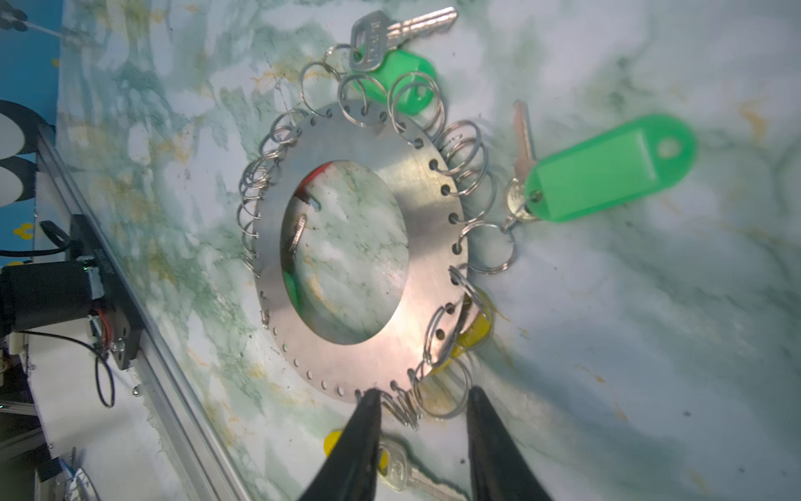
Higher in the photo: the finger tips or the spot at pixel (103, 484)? the finger tips
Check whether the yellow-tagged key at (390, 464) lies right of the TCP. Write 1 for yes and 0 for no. 0
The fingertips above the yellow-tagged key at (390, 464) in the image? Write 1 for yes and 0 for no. 1
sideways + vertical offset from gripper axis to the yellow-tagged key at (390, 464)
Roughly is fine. left: 1 inch, down: 3 inches
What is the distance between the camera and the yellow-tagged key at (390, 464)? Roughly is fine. roughly 6 inches
